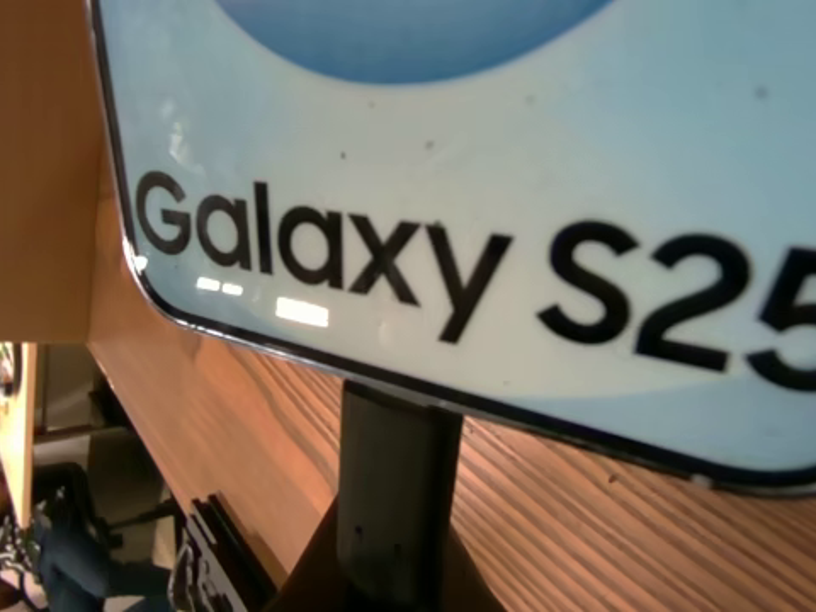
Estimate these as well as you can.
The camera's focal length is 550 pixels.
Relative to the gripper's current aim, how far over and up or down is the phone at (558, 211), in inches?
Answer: right by 0.5, then up by 2.4
